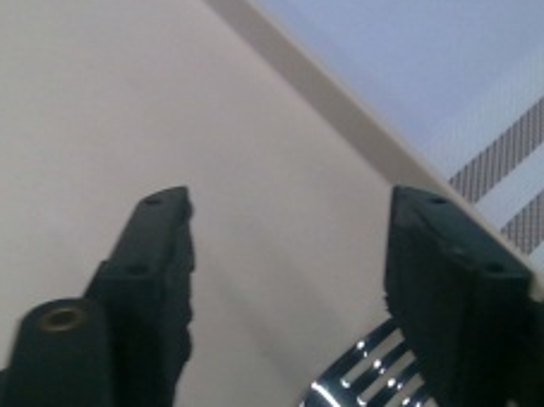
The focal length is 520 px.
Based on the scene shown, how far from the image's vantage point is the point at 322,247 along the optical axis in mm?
161

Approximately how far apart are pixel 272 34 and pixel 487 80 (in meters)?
0.080

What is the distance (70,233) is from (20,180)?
0.082 ft

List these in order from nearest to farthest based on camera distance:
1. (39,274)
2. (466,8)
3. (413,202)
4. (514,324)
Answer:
(514,324)
(413,202)
(39,274)
(466,8)

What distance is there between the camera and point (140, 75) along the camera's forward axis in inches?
6.99

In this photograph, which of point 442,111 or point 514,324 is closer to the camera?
point 514,324

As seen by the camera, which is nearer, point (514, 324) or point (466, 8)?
point (514, 324)

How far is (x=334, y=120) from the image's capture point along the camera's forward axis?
174mm

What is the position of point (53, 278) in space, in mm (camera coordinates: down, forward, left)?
(22, 151, 65)

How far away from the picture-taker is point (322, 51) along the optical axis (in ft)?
0.624

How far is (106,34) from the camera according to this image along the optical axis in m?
0.182

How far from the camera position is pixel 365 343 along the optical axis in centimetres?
15.2

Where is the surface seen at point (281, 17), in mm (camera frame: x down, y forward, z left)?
(-69, 194, -3)

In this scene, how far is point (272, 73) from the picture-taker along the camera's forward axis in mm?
181

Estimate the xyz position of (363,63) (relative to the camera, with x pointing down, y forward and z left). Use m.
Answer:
(-0.051, 0.190, -0.033)

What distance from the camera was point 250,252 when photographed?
0.521ft

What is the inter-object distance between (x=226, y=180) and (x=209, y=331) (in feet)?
0.155

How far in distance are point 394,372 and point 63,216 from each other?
0.356 ft

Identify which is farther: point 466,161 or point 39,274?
point 466,161

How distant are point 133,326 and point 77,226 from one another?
0.101 metres

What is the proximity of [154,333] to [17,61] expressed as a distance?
14.8 cm

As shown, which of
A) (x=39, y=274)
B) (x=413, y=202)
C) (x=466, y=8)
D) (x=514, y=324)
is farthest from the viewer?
(x=466, y=8)

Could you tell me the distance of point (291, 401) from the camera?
0.477ft
